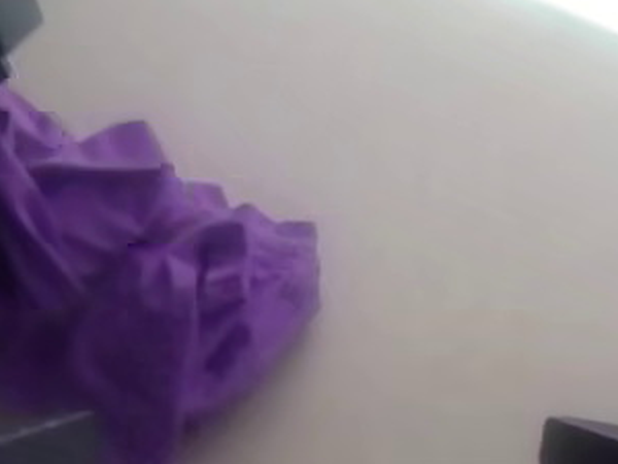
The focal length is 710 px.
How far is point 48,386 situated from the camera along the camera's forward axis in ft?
1.099

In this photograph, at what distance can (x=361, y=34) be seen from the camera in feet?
1.451

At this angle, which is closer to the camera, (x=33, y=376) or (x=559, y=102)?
(x=33, y=376)

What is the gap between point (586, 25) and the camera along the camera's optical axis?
1.356 ft

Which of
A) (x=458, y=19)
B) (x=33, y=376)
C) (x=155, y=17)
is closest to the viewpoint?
(x=33, y=376)

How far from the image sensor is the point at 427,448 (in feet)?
1.032

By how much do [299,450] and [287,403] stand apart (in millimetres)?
25

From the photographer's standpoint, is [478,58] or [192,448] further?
[478,58]

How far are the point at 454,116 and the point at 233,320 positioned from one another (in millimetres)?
178

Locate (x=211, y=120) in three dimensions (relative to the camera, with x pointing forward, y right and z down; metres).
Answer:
(0.432, -0.060, -0.069)

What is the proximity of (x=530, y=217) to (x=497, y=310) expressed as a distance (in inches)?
2.18

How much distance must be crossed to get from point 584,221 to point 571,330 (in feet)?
0.202

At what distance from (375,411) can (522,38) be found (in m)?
0.247

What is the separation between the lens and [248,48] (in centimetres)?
45.5

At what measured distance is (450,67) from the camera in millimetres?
416

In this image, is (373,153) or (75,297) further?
(373,153)

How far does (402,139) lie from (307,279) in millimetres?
108

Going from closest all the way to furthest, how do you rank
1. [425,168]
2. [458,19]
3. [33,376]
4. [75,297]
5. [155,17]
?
1. [75,297]
2. [33,376]
3. [425,168]
4. [458,19]
5. [155,17]

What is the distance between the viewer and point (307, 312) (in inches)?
13.64

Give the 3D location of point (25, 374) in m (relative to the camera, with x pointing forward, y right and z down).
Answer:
(0.342, -0.147, 0.073)

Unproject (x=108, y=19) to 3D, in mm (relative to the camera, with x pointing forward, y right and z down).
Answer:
(500, -150, -159)

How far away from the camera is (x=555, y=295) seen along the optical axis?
33.7cm

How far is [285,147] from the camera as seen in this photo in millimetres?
410
